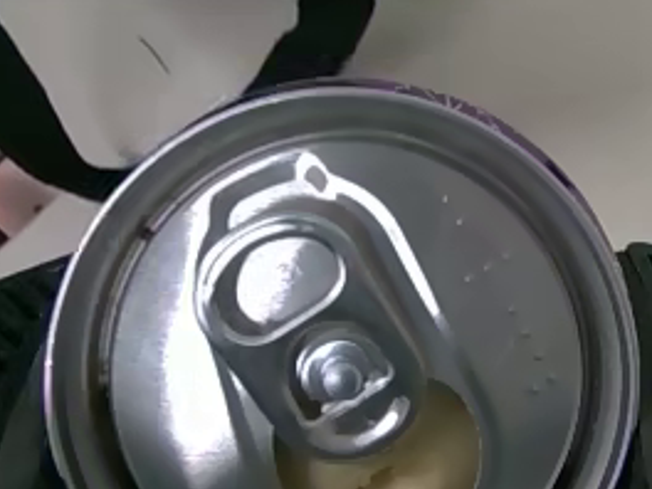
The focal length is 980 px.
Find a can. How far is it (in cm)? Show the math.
Position in the image: (344, 346)
Opposite edges: (45, 379), (635, 379)
Span in pixels = 635 - 45 = 590 px
Actual span ≈ 5.5 cm
Depth = focal length × actual span / span in pixels = 980 × 5.5 / 590 = 9.1 cm
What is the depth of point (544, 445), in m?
0.091
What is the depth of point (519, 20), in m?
0.450
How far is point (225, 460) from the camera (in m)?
0.089
